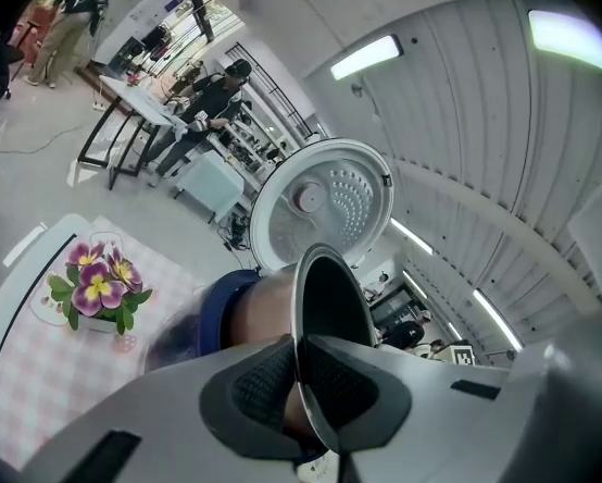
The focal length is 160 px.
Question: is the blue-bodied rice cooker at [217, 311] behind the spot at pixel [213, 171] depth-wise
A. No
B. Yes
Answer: A. No

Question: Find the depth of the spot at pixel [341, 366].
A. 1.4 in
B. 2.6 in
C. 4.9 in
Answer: B. 2.6 in

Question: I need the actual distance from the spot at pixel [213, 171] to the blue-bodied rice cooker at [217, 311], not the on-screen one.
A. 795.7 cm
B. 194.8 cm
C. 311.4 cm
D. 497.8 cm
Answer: B. 194.8 cm

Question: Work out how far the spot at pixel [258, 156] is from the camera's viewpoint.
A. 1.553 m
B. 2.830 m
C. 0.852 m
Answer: B. 2.830 m

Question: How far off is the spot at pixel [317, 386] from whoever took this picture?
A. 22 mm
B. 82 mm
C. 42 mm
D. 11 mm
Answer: B. 82 mm

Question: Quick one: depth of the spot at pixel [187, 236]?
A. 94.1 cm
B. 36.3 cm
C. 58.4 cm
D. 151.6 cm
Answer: D. 151.6 cm

